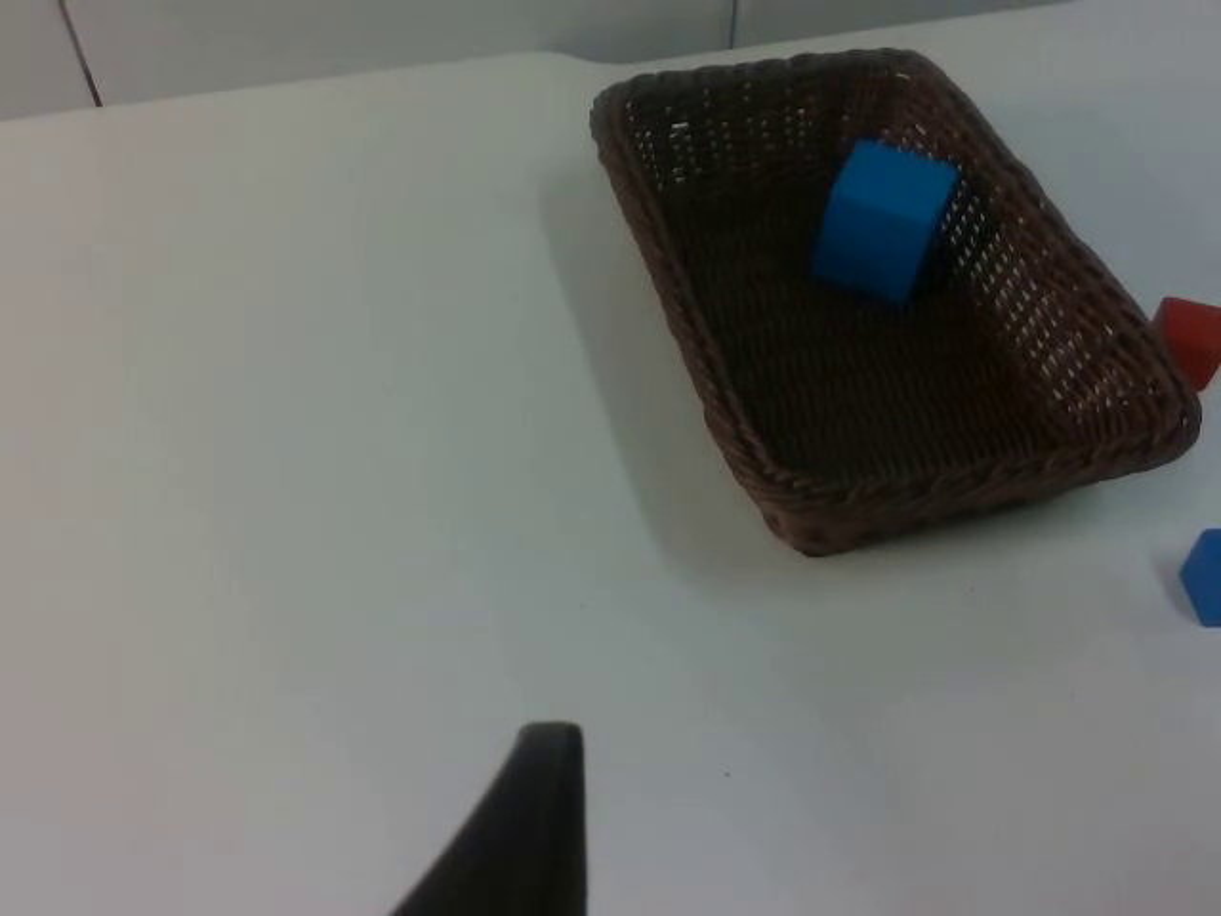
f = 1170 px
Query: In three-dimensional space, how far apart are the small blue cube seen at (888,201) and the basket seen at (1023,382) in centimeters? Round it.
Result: 10 cm
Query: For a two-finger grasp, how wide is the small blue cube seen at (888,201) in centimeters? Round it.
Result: 5 cm
